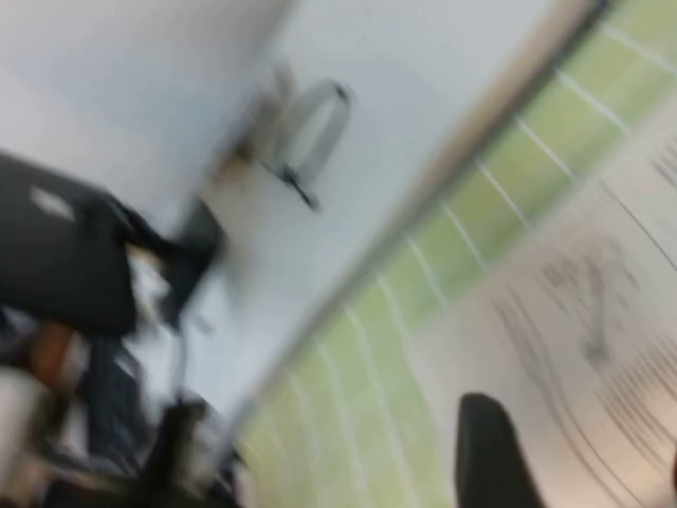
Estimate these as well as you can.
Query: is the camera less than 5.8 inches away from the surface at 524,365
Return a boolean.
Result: false
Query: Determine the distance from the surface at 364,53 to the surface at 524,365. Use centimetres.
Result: 59.0 centimetres
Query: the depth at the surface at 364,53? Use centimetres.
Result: 84.2 centimetres
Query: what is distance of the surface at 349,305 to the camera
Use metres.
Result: 0.593 metres
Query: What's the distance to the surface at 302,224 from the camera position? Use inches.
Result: 31.6 inches
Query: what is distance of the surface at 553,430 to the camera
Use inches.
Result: 12.9 inches
